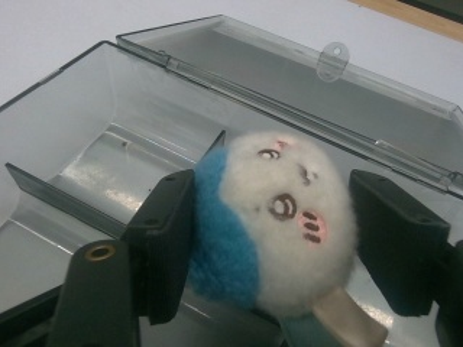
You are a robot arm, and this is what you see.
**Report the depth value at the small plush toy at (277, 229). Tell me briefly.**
Along the camera's viewing axis, the small plush toy at (277, 229) is 7.2 cm out.

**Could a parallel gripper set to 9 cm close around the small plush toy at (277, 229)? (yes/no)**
yes

